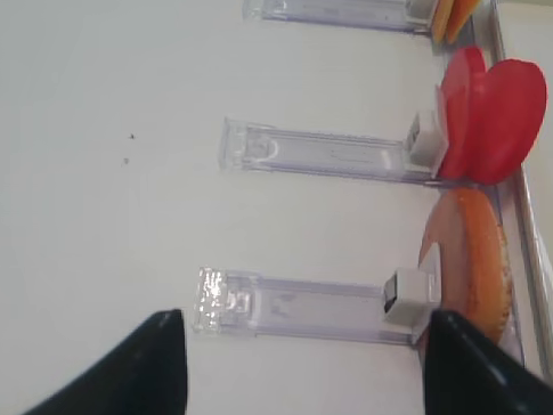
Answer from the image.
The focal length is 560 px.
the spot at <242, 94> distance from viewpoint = 41.1 centimetres
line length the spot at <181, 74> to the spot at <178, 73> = 0.3 centimetres
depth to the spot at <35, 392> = 29.9 centimetres
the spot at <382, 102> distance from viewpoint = 41.1 centimetres
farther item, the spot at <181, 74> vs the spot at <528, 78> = The spot at <181, 74>
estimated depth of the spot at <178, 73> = 41.9 centimetres
